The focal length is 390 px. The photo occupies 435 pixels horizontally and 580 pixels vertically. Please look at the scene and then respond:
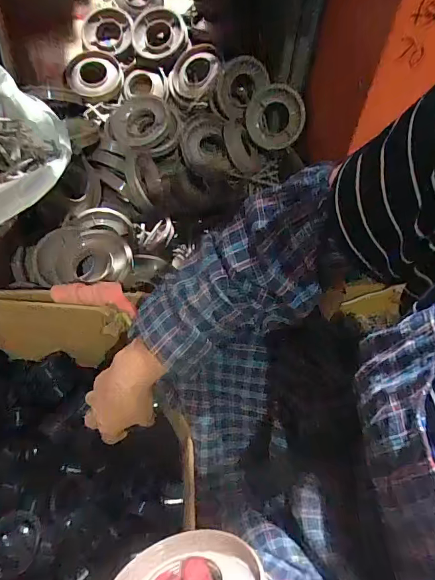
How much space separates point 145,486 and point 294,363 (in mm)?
269

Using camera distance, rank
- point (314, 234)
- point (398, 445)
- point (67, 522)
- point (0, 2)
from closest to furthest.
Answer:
point (398, 445) → point (314, 234) → point (67, 522) → point (0, 2)

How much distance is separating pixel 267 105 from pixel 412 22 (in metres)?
0.349

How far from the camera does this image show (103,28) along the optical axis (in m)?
0.985

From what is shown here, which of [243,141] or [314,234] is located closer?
[314,234]

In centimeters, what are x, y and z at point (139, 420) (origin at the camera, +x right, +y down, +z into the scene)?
(-9.2, 15.3, 46.1)

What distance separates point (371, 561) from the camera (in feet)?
1.060

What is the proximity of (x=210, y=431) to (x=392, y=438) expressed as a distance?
9.85 inches

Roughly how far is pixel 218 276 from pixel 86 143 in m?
0.528

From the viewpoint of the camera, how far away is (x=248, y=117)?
0.846 meters

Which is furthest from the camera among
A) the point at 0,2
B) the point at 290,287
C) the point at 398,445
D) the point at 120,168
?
the point at 0,2

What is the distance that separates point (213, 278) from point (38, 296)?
12.85 inches

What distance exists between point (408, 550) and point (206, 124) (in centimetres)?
86.5

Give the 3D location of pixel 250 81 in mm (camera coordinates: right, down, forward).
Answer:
(77, -486, 915)

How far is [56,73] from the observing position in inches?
41.73

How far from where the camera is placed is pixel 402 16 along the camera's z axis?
1.684ft

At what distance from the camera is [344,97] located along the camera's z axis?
92.6cm

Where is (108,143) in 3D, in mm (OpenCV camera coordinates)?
(-224, -300, 803)

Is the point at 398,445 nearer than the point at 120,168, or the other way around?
the point at 398,445

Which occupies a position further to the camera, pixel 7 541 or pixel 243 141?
pixel 243 141

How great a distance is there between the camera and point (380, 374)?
250 millimetres

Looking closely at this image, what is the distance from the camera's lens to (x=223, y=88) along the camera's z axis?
905 millimetres

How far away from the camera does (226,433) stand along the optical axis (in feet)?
1.483
